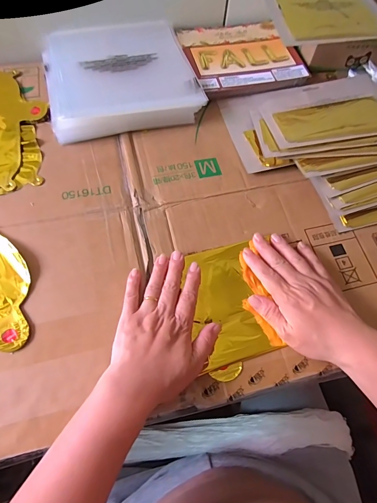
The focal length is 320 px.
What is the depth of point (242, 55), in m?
0.532
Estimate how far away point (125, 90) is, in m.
0.486
